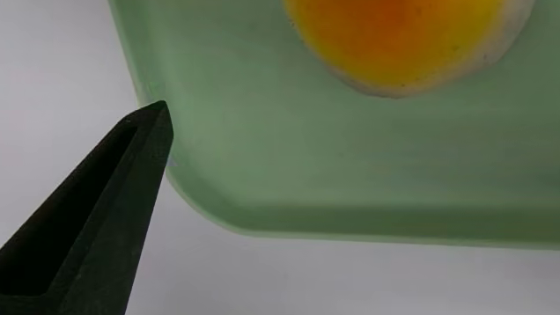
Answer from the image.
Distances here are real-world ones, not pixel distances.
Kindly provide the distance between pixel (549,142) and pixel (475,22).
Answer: 5.3 cm
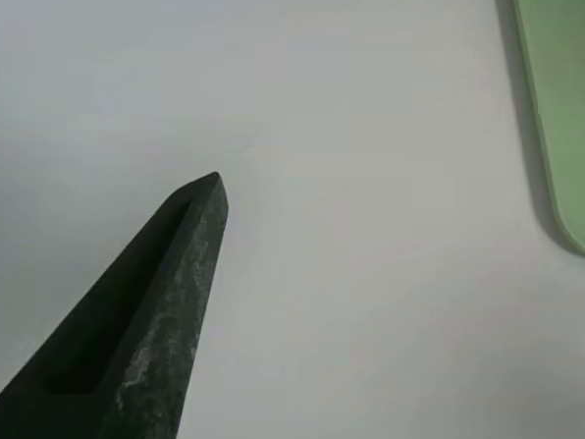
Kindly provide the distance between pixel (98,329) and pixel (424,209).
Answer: 24.8 cm
